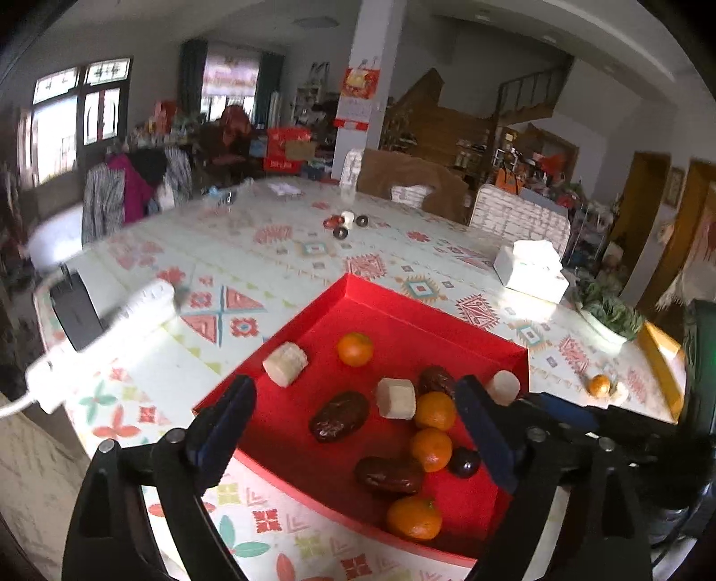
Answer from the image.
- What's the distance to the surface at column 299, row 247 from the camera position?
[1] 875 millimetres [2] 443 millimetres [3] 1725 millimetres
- 2
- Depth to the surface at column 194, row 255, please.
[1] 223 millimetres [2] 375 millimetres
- 2
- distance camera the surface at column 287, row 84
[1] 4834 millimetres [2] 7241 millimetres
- 1
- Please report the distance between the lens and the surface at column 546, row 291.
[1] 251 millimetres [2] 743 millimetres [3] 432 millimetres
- 3
